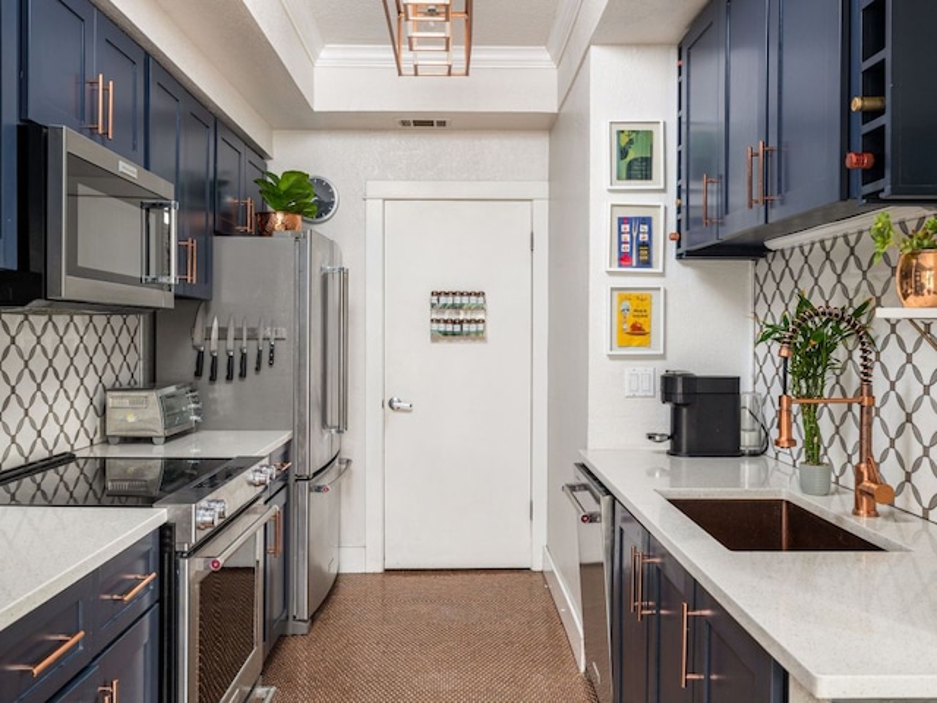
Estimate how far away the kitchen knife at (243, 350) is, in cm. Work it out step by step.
Edge pixels: (244, 321), (242, 379)
Actual size parallel to the image plane ≈ 25.1 cm
Apparent size = √((244 - 242)² + (379 - 321)²) = 58 px
Focal length ≈ 770 px
Distance = focal length · actual size / apparent size = 770 · 25.1 / 58 = 333.2 cm
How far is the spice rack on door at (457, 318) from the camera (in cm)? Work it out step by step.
Edge pixels: (429, 315), (486, 315)
Actual size parallel to the image plane ≈ 30.8 cm
Apparent size = 486 - 429 = 57 px
Distance = focal length · actual size / apparent size = 770 · 30.8 / 57 = 416.1 cm
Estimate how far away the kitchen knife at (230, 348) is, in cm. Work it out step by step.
Edge pixels: (230, 316), (229, 381)
Actual size parallel to the image plane ≈ 27.8 cm
Apparent size = √((230 - 229)² + (381 - 316)²) = 65 px
Distance = focal length · actual size / apparent size = 770 · 27.8 / 65 = 329.3 cm
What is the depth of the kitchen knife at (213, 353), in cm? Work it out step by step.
Edge pixels: (214, 316), (213, 382)
Actual size parallel to the image plane ≈ 27.9 cm
Apparent size = √((214 - 213)² + (382 - 316)²) = 66 px
Distance = focal length · actual size / apparent size = 770 · 27.9 / 66 = 325.5 cm
